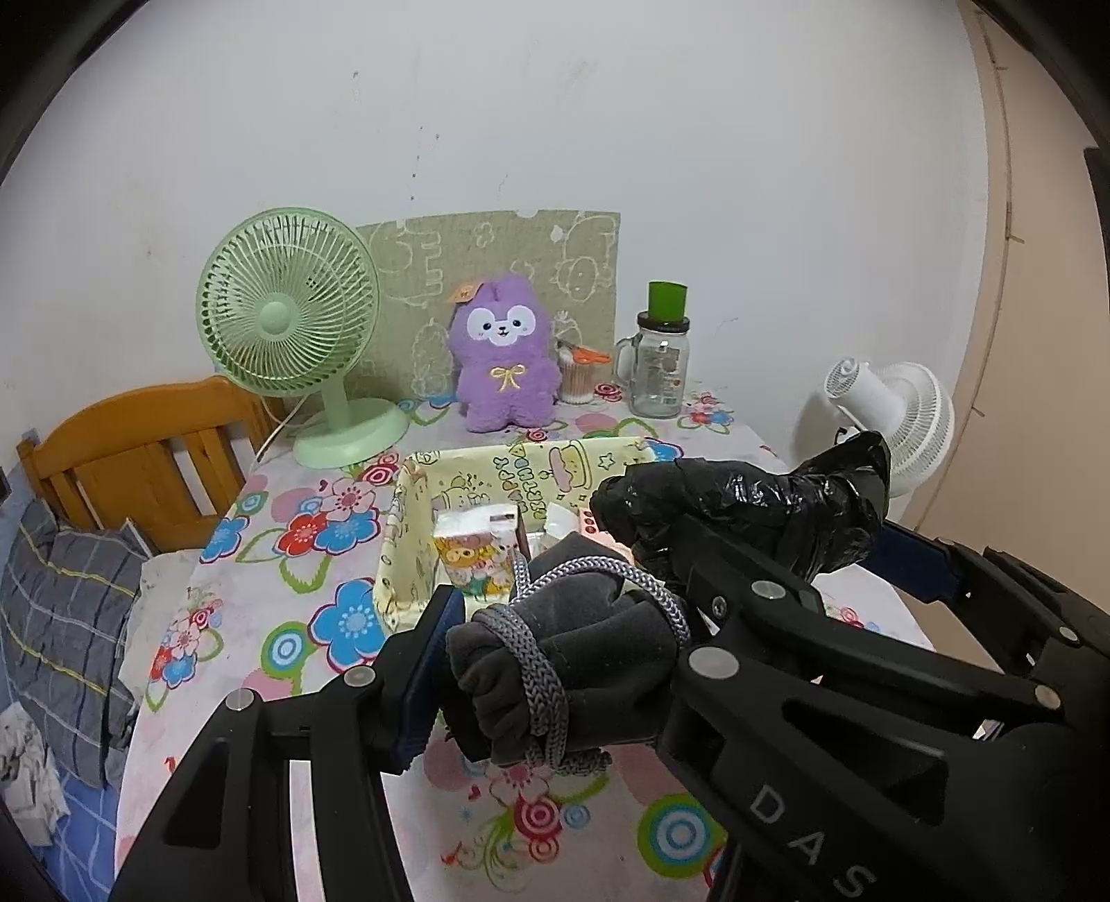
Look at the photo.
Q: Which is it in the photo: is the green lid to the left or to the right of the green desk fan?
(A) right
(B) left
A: (A) right
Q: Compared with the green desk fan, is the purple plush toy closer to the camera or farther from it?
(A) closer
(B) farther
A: (B) farther
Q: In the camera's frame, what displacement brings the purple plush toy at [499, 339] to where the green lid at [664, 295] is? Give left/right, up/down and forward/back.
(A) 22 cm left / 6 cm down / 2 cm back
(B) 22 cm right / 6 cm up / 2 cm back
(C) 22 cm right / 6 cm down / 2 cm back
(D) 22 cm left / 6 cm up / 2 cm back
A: (B) 22 cm right / 6 cm up / 2 cm back
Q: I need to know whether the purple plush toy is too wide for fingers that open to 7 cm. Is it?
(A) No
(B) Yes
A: (B) Yes
